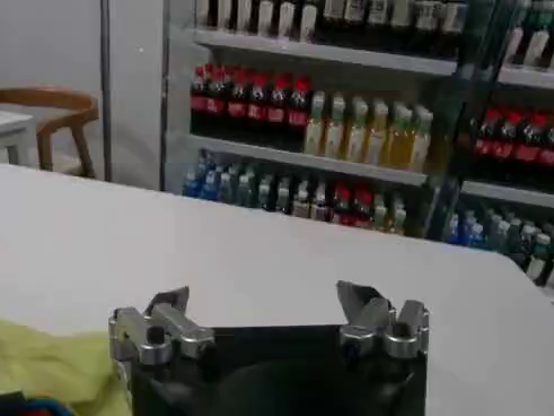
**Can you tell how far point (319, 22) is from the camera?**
The depth is 122.5 cm.

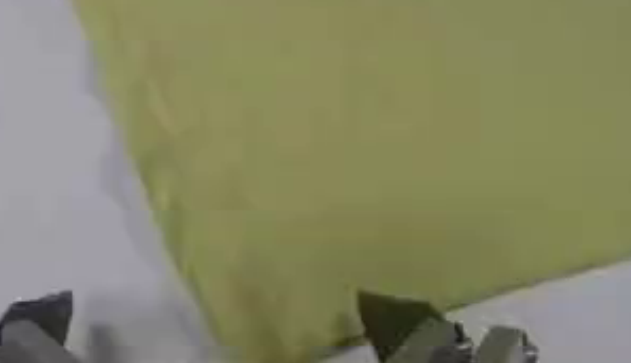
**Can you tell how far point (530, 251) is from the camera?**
The depth is 28.3 cm.

